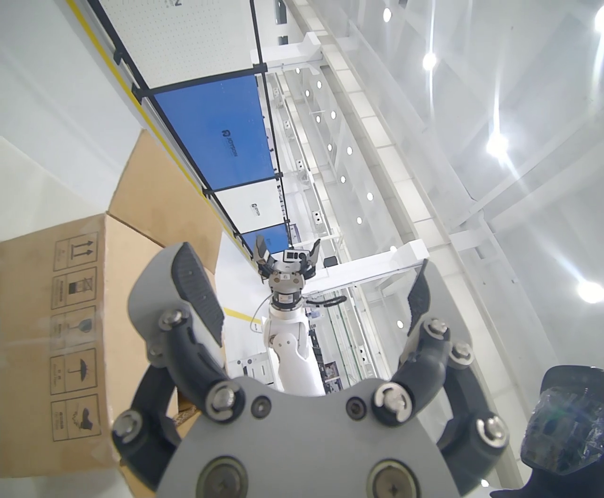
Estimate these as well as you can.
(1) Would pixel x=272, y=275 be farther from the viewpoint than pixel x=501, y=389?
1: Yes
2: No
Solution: 2
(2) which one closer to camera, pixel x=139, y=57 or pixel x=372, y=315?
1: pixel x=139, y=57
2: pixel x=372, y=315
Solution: 1
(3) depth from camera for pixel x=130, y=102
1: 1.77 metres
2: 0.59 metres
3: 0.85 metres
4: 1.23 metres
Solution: 1
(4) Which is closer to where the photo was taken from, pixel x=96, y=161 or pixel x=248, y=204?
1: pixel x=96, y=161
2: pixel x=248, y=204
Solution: 1
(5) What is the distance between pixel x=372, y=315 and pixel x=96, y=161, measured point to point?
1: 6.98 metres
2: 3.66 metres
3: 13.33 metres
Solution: 1
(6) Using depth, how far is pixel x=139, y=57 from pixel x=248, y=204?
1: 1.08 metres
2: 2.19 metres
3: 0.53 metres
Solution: 2
